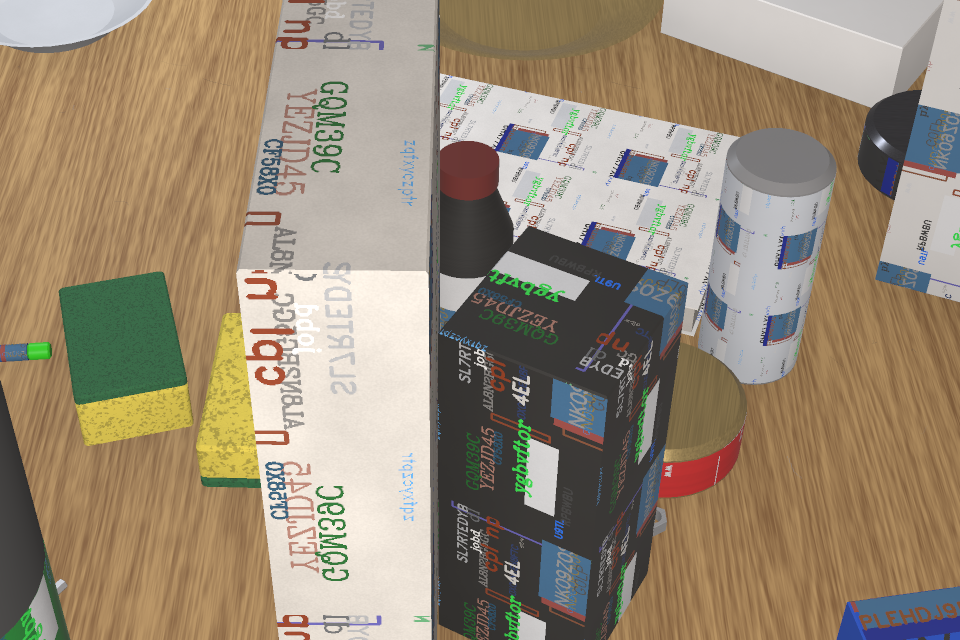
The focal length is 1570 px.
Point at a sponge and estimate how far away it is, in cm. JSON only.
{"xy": [124, 358], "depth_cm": 78.6}
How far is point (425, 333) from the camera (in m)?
0.448
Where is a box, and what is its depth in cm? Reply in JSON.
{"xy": [552, 440], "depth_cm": 59.5}
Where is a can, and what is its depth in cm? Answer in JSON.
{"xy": [766, 251], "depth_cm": 76.4}
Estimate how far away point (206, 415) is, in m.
0.768
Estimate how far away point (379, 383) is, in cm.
46.2
